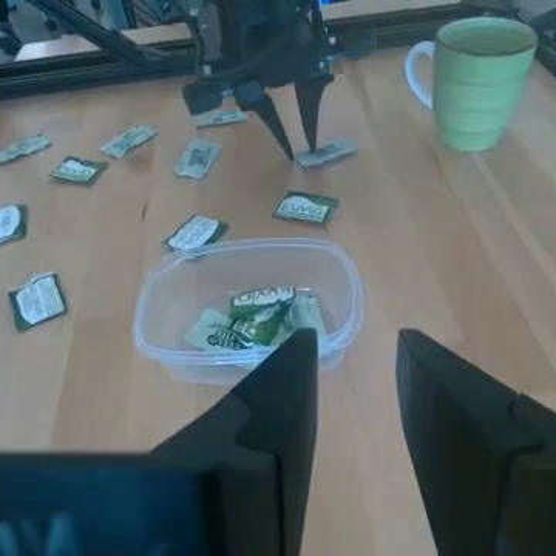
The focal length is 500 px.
jaw alignment to the green mug @ (482,51) - Right by 14.0 cm, then up by 8.7 cm
the green mug @ (482,51) offset from the fingertips along pointing direction - 37.8 cm
